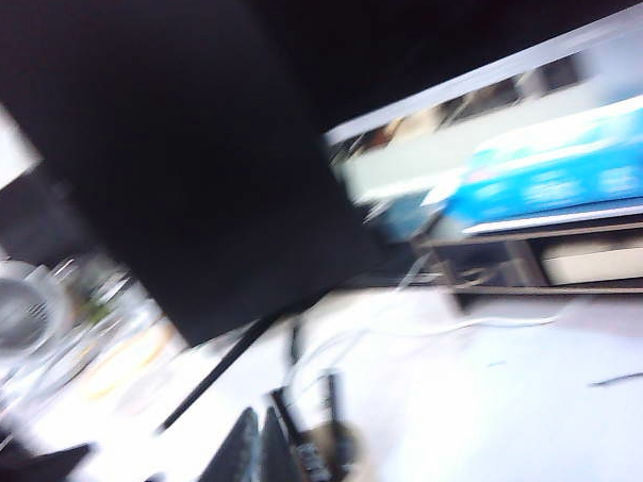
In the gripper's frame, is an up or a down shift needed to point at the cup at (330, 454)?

down

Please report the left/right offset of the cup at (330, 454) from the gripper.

right by 22 mm

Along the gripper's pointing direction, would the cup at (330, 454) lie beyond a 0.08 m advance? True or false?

true

